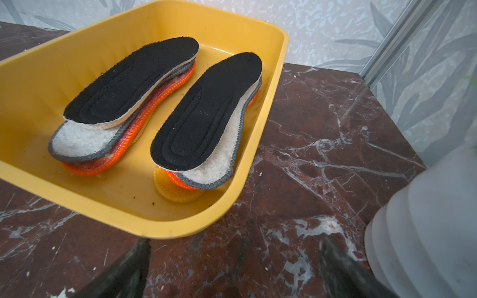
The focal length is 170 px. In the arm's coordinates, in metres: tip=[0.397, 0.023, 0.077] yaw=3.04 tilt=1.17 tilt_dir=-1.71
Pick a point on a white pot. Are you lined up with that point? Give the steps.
White pot: pixel (426, 219)
Where the gripper would land if lowered straight down: (225, 265)
Offset right in the image ≈ 0.122 m
Offset up in the image ≈ 0.016 m
Image right, in the arm's axes = (cos(yaw), sin(yaw)) = (cos(3.04), sin(3.04)) = (-0.995, 0.101)
Image up, in the arm's axes = (-sin(yaw), cos(yaw)) = (-0.101, -0.995)
Move = offset right × image right + offset up × image up = 0.122 × (-0.995, 0.101) + 0.016 × (-0.101, -0.995) = (-0.123, -0.004) m
Goal = tip + move = (0.397, 0.023) + (-0.123, -0.004) = (0.274, 0.019) m
Distance to move = √((-0.123)² + (-0.004)²) = 0.123 m
Lined up (within 0.02 m)? 0.123 ≥ 0.02, so no
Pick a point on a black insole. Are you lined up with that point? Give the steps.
Black insole: pixel (134, 80)
Where the gripper would land if lowered straight down: (225, 265)
Offset right in the image ≈ -0.129 m
Offset up in the image ≈ 0.178 m
Image right, in the arm's axes = (cos(yaw), sin(yaw)) = (cos(3.04), sin(3.04)) = (-0.995, 0.101)
Image up, in the arm's axes = (-sin(yaw), cos(yaw)) = (-0.101, -0.995)
Move = offset right × image right + offset up × image up = -0.129 × (-0.995, 0.101) + 0.178 × (-0.101, -0.995) = (0.110, -0.190) m
Goal = tip + move = (0.397, 0.023) + (0.110, -0.190) = (0.507, -0.167) m
Distance to move = √(0.110² + (-0.190)²) = 0.220 m
Lined up (within 0.02 m)? 0.220 ≥ 0.02, so no
